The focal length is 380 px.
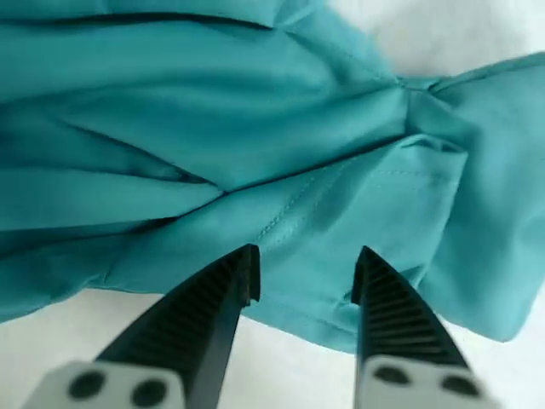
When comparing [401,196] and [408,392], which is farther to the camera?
[401,196]

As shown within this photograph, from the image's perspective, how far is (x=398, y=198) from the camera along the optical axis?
15.6 centimetres

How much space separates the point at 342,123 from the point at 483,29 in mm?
60

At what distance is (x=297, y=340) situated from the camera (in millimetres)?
198

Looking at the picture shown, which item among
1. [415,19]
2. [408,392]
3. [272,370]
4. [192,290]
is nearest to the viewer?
[408,392]

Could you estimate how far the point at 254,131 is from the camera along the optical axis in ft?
0.490

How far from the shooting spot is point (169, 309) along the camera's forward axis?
0.324 ft

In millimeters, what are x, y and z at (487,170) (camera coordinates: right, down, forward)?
(81, -13, 150)

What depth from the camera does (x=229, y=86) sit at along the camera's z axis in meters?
0.148

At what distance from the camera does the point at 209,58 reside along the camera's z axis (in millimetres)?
144

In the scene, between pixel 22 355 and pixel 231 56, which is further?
pixel 22 355

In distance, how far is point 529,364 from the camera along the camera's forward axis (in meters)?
0.200

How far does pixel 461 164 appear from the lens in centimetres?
15.3

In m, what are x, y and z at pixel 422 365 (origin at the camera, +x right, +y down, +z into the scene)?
(0.029, 0.032, 0.078)

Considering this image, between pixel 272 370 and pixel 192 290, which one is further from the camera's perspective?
pixel 272 370

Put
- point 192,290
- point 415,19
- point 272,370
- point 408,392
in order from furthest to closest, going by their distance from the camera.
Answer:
point 272,370, point 415,19, point 192,290, point 408,392

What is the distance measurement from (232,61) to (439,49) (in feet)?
0.256

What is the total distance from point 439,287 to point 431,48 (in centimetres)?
9.9

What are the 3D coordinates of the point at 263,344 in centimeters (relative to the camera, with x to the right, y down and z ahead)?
(-0.9, 7.2, 19.9)

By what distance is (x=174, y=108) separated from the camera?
0.148 m

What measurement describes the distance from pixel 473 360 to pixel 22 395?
25.0 cm

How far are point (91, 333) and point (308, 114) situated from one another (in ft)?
0.513

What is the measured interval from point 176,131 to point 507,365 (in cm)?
20.1
